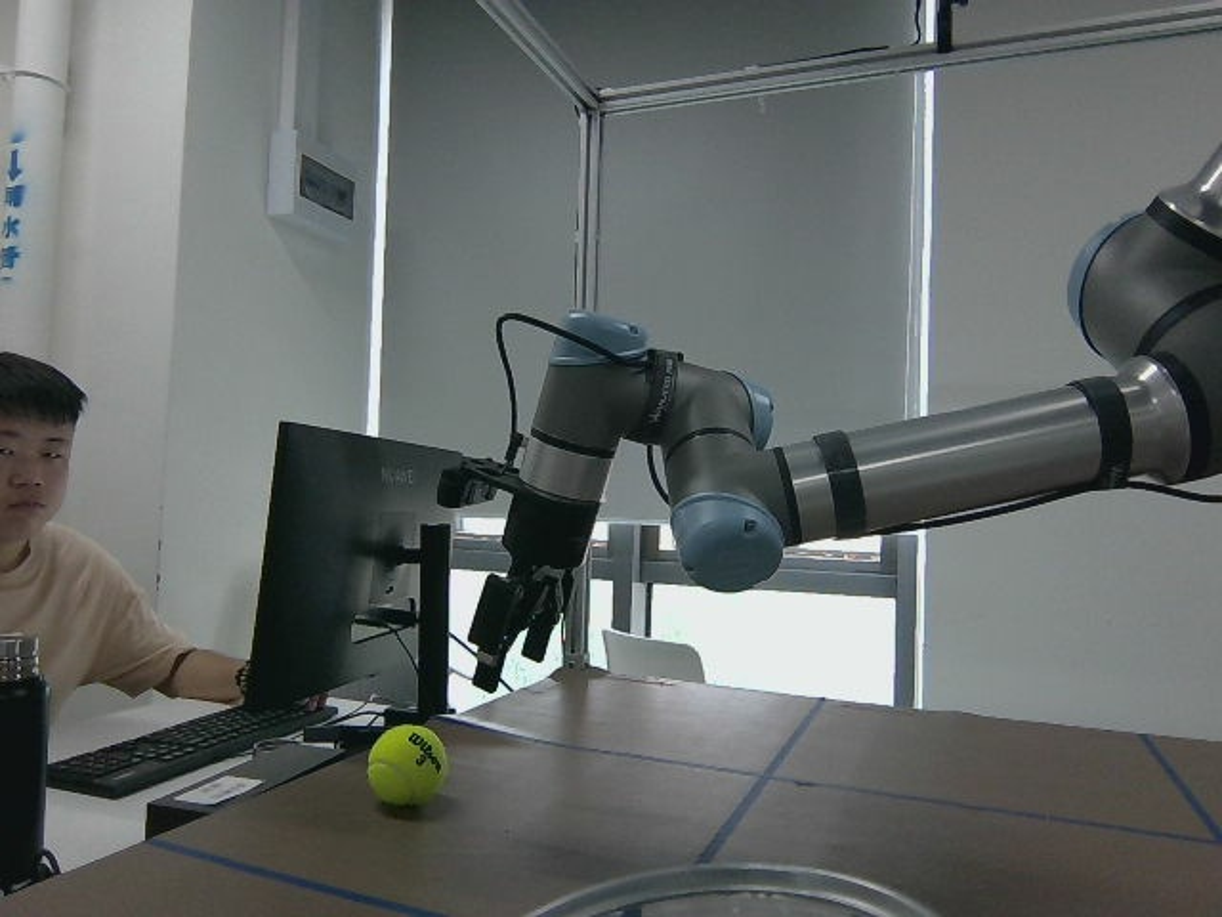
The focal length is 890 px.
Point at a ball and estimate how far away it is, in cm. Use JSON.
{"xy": [409, 765], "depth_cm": 76.1}
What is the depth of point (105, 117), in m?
2.224
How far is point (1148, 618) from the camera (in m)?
2.118
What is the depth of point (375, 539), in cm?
116.2
